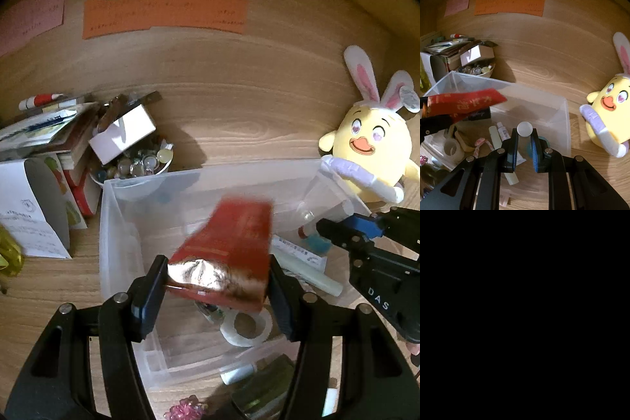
Operator: How far is the red tea packet located at (x=232, y=245) away from the tape roll located at (x=245, y=326)?
Robot: 7.7 cm
Operator: what is distance of the tape roll located at (x=245, y=326) to the camera
Robot: 13.7 cm
Operator: distance camera the red tea packet located at (x=232, y=245)
Robot: 11.4 cm
Operator: The spot at (x=84, y=156) is how far from the spot at (x=93, y=110)?
Robot: 5.7 cm
